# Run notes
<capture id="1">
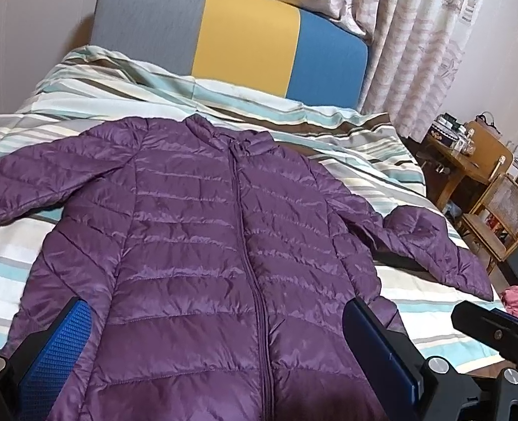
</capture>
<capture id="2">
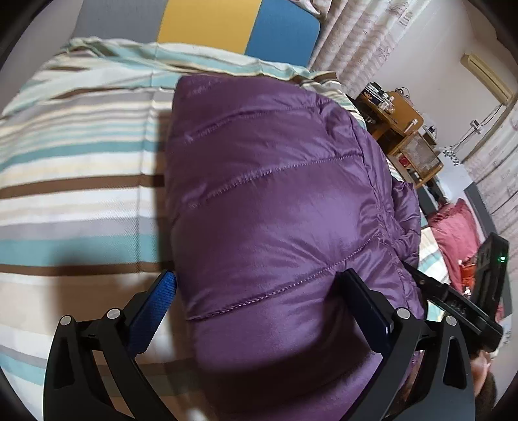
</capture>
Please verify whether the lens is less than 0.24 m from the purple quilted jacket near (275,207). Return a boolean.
true
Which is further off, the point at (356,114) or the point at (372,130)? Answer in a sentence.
The point at (372,130) is the more distant one.
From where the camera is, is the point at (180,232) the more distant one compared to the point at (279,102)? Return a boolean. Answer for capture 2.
false
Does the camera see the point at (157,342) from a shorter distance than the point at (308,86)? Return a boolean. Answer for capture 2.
true
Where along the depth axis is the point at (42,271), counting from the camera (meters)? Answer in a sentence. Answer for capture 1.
The depth is 0.24 m.
